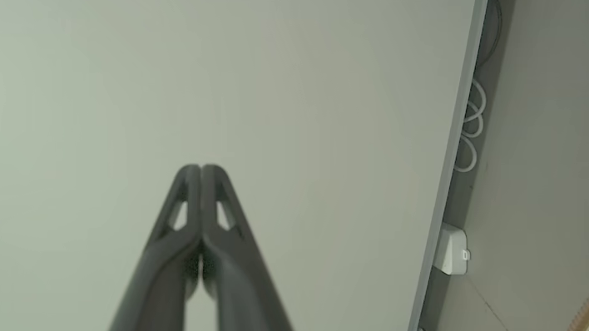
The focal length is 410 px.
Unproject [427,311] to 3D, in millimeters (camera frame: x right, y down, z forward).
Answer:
(310, 350, 1063)

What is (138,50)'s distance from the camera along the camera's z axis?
0.588 metres

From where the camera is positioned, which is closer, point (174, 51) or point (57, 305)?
point (174, 51)

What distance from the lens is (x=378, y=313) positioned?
0.942 m

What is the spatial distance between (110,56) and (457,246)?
75.0cm

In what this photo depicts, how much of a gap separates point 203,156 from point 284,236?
0.767ft

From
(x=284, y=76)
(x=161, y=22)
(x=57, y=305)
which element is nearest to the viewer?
(x=161, y=22)

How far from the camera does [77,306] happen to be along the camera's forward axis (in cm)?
77.8

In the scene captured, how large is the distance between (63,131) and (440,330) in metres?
0.914

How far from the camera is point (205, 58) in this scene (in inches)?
24.31

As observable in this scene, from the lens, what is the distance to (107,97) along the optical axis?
608mm

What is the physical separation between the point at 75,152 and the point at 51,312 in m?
0.385

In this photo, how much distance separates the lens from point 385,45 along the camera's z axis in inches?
26.54

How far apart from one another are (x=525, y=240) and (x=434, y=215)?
6.06 inches

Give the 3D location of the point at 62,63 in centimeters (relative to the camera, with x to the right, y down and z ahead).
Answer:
(-35.4, -15.9, 56.8)

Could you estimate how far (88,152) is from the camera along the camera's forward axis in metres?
0.640

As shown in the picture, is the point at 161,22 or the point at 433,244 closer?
the point at 161,22

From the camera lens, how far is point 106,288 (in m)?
0.772

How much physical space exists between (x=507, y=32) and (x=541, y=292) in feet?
1.367

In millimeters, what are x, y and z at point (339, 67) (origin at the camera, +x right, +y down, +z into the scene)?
(69, -156, 674)

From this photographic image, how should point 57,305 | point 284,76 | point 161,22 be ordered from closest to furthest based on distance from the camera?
1. point 161,22
2. point 284,76
3. point 57,305

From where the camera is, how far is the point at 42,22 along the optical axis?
536 mm
